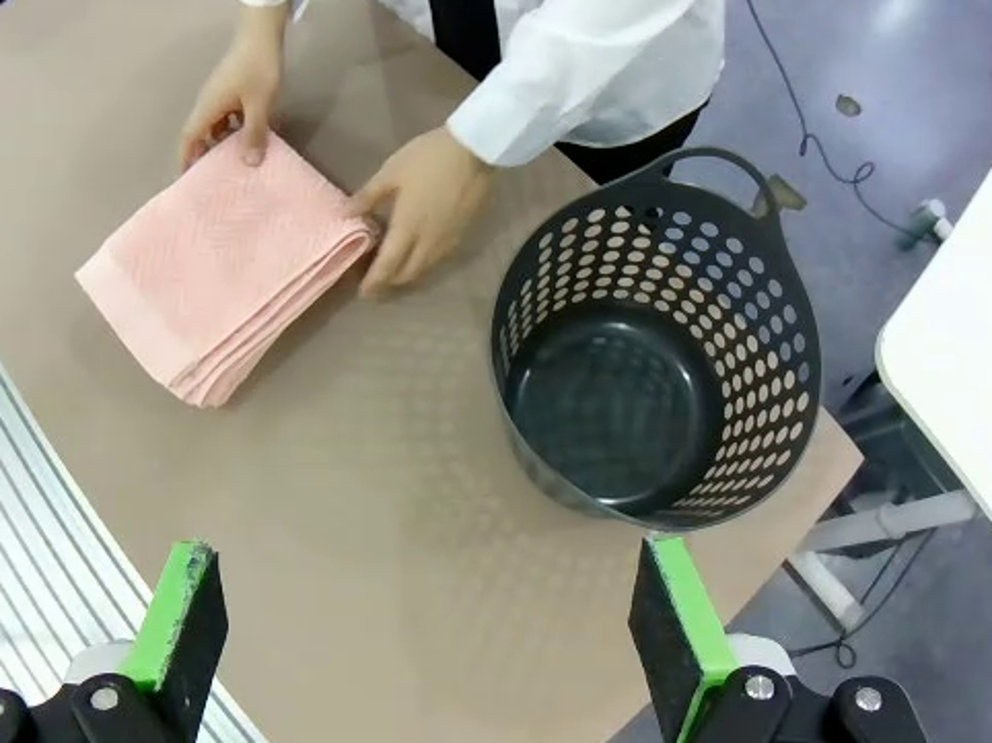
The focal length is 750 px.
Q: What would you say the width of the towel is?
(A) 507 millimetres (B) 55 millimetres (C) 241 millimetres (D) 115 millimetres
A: (C) 241 millimetres
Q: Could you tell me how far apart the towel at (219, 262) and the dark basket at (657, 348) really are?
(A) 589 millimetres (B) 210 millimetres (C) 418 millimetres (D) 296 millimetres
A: (C) 418 millimetres
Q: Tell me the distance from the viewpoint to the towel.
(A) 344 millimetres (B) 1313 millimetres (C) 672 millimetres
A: (C) 672 millimetres
